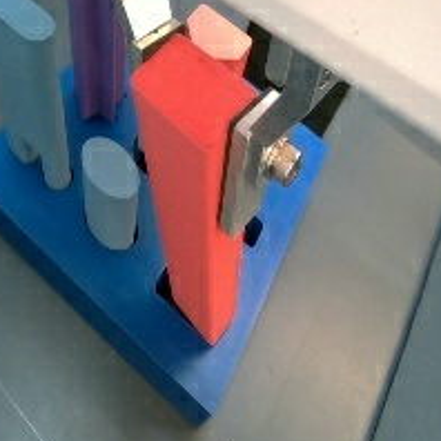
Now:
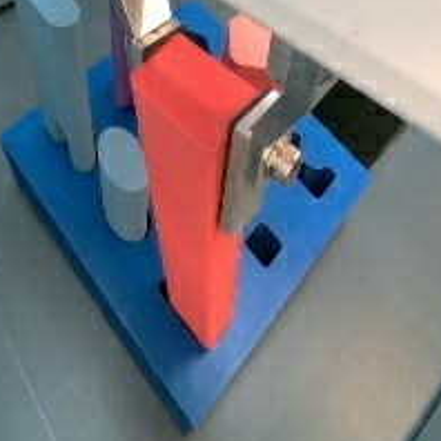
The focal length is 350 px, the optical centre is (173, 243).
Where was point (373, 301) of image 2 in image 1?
[342, 259]
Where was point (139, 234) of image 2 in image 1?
[129, 242]
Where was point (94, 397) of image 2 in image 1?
[101, 417]
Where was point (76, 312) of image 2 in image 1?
[69, 336]
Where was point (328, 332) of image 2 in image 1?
[309, 296]
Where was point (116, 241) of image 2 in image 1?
[106, 253]
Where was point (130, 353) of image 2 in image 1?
[132, 362]
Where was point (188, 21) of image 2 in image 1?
hidden
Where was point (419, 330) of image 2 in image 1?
[383, 275]
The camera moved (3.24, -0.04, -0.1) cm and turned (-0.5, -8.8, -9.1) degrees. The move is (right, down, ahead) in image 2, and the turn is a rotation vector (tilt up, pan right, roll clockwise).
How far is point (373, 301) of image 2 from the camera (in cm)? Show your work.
Same point in image 1: (342, 259)
Lens distortion: small, but non-square pixels can throw off triangulation
Depth by eye ≈ 32.0 cm
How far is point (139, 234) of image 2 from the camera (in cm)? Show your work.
Same point in image 1: (129, 242)
Lens distortion: small
Corrected for the turn = (129, 242) rotated by (0.5, 8.8, 9.1) degrees = (184, 236)
Disparity in x = 184 − 139 = 45 px
Pixels from centre = 184 − 173 = 11 px
Depth = (focal length × move right − pixels from centre × move ahead) / disparity = (350 × 3.24 − 11 × (-0.1)) / 45 = (1134 − (-1.1)) / 45 = 1135.1 / 45 = 25.2 cm
